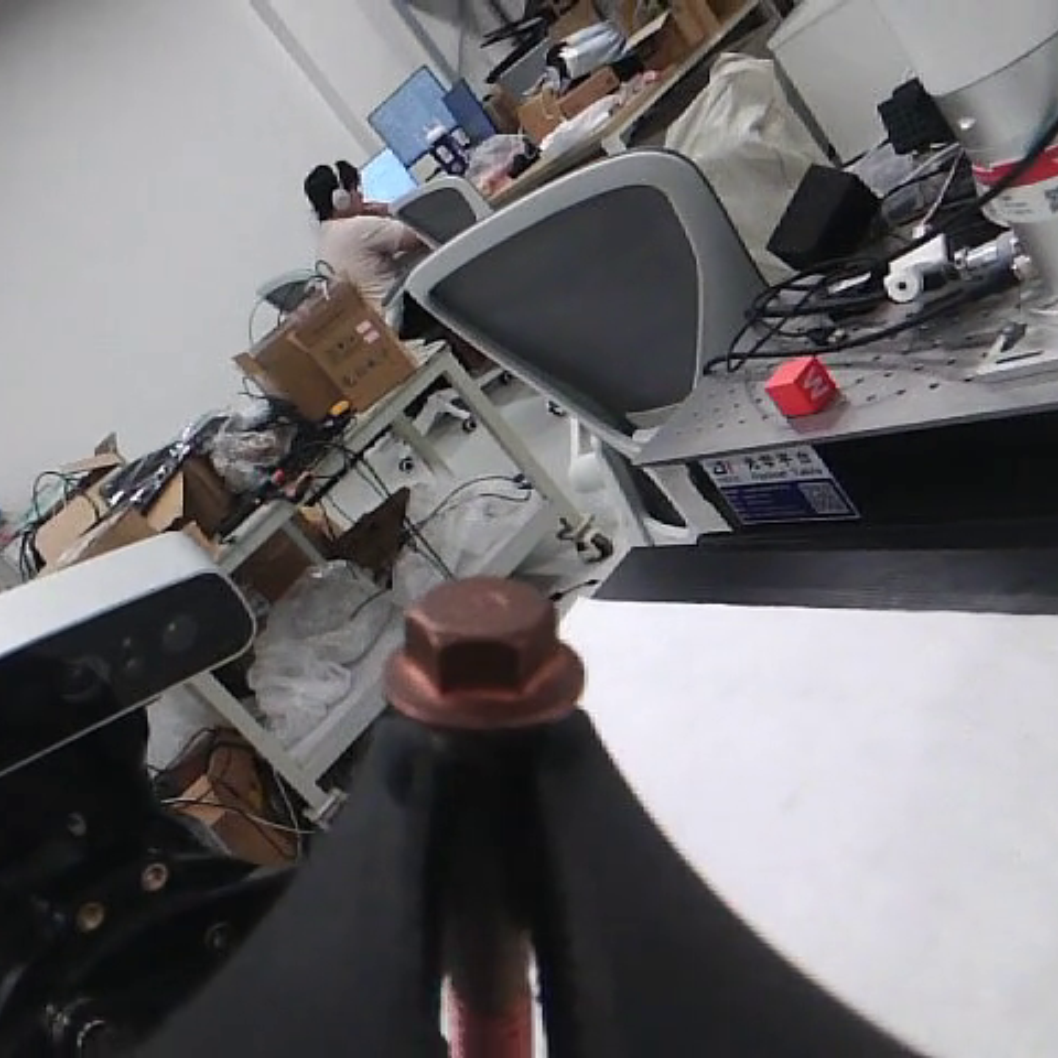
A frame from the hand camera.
If you cut the photo in half but wanted to keep the box at (329,353), which half would you throw away, right or left? Answer in JSON.

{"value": "right"}

Would the horizontal pixel coordinate of the centre be larger than that of the box at (329,353)? Answer in JSON.

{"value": "yes"}

